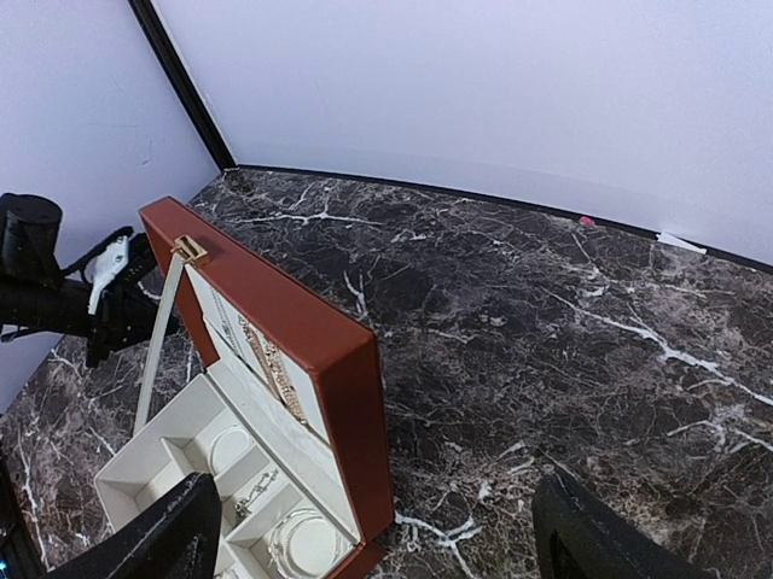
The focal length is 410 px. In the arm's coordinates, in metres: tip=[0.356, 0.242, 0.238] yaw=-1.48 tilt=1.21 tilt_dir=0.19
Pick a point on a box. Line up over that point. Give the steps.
Box: pixel (280, 419)
Spot straight below the gripper: (455, 567)
Offset right in the image ≈ -0.109 m
Offset up in the image ≈ 0.101 m
Image right, in the arm's axes = (cos(yaw), sin(yaw)) = (cos(-1.48), sin(-1.48)) = (0.091, -0.996)
Image up, in the arm's axes = (-sin(yaw), cos(yaw)) = (0.996, 0.091)
Move = offset right × image right + offset up × image up = -0.109 × (0.091, -0.996) + 0.101 × (0.996, 0.091) = (0.091, 0.118) m
New position = tip + move = (0.356, 0.242) + (0.091, 0.118) = (0.447, 0.360) m
Distance to move = √(0.091² + 0.118²) = 0.149 m
Lined up before the move (within 0.02 m)? 0.149 ≥ 0.02, so no
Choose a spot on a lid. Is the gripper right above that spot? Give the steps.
Lid: pixel (263, 331)
Spot straight below the gripper: (455, 567)
Offset right in the image ≈ -0.047 m
Offset up in the image ≈ 0.070 m
Image right, in the arm's axes = (cos(yaw), sin(yaw)) = (cos(-1.48), sin(-1.48)) = (0.091, -0.996)
Image up, in the arm's axes = (-sin(yaw), cos(yaw)) = (0.996, 0.091)
Move = offset right × image right + offset up × image up = -0.047 × (0.091, -0.996) + 0.070 × (0.996, 0.091) = (0.065, 0.053) m
New position = tip + move = (0.356, 0.242) + (0.065, 0.053) = (0.421, 0.295) m
Distance to move = √(0.065² + 0.053²) = 0.084 m
Lined up (within 0.02 m)? 0.084 ≥ 0.02, so no
